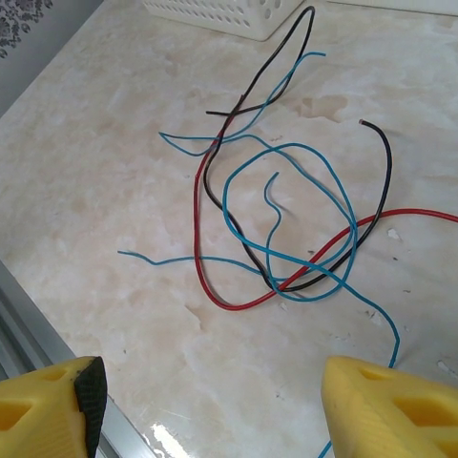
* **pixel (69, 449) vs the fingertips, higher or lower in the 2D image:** lower
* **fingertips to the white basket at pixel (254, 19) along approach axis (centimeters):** 34
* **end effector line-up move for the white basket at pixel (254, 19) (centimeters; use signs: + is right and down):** (+4, -10)
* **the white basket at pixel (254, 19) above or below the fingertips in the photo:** above
